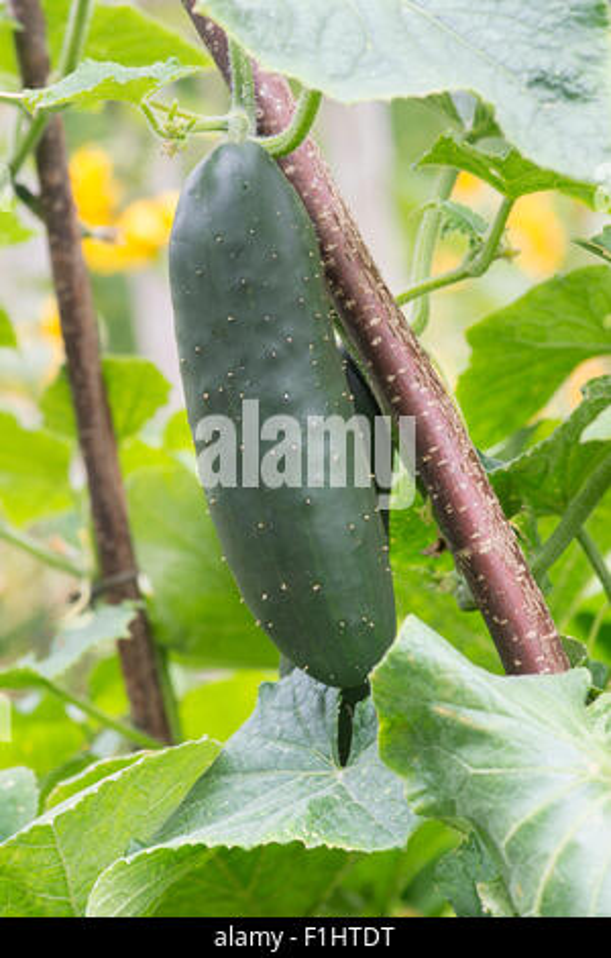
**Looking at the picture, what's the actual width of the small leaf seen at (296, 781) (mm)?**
roughly 69 mm

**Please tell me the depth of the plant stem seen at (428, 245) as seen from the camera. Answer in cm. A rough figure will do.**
Close to 65 cm.

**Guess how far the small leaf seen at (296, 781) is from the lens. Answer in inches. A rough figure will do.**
The small leaf seen at (296, 781) sits about 23 in away.

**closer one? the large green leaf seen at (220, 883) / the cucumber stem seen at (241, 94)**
The cucumber stem, it seems.

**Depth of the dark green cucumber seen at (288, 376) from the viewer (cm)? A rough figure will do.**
55 cm, roughly.

